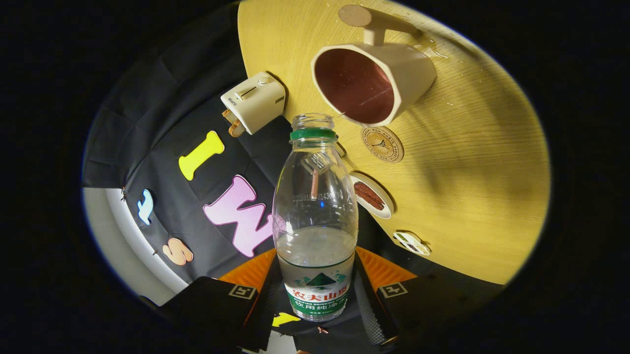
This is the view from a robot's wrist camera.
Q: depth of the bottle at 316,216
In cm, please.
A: Around 9.1 cm.
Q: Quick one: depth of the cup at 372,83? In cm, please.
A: Around 14.6 cm.
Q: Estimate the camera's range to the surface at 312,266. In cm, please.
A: Around 8.9 cm.
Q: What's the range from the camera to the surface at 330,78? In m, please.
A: Around 0.126 m.
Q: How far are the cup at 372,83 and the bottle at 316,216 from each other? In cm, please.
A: Around 17.8 cm.
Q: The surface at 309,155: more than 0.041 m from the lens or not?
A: Yes.
